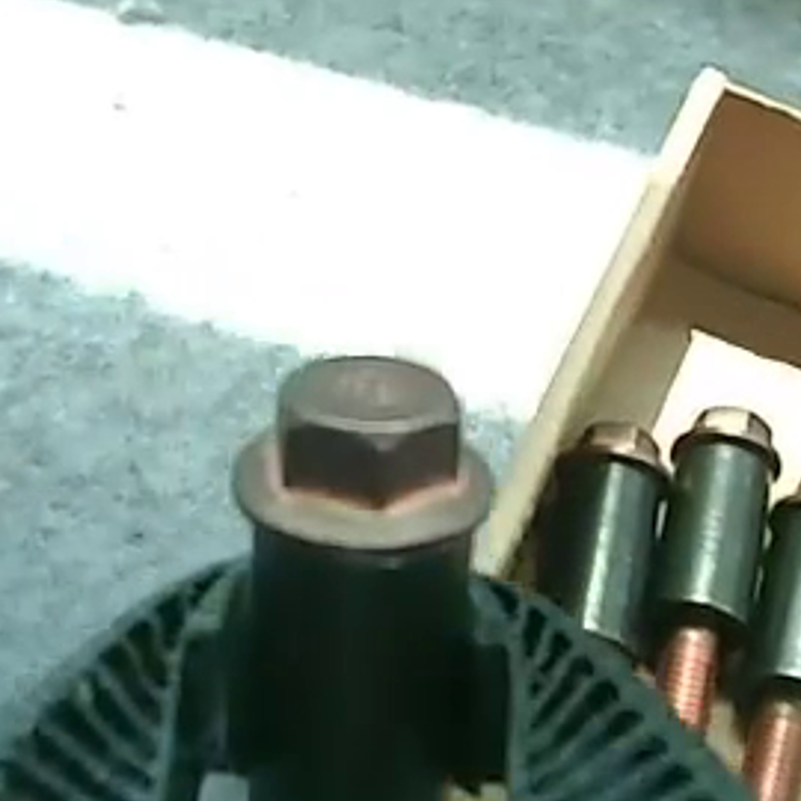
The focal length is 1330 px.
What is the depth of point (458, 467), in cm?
10.9
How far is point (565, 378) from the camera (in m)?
0.204
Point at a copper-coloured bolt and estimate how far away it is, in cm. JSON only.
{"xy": [363, 440], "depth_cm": 10.3}
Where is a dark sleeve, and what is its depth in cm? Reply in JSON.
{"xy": [345, 731], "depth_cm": 11.1}
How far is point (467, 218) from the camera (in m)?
0.295
